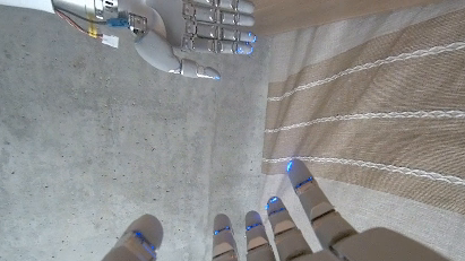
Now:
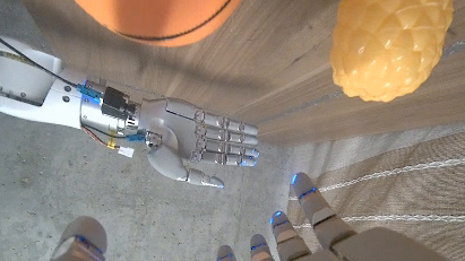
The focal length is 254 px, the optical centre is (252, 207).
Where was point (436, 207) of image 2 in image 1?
[411, 102]
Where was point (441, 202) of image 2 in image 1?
[417, 97]
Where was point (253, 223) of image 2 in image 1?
[231, 127]
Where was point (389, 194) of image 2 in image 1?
[368, 90]
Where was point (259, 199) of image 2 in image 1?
[236, 100]
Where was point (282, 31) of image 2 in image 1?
out of view
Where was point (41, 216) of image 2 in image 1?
out of view
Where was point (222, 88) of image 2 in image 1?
out of view
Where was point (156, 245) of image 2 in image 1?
[128, 151]
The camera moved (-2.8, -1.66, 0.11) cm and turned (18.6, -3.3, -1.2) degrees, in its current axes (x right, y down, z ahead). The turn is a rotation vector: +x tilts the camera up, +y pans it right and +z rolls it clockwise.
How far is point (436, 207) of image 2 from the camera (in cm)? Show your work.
Same point in image 1: (411, 102)
Lens distortion: small, but non-square pixels can throw off triangulation
Depth ≈ 52.1 cm
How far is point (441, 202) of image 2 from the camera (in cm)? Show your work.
Same point in image 1: (417, 97)
Lens distortion: small, but non-square pixels can throw off triangulation
Depth ≈ 51.3 cm
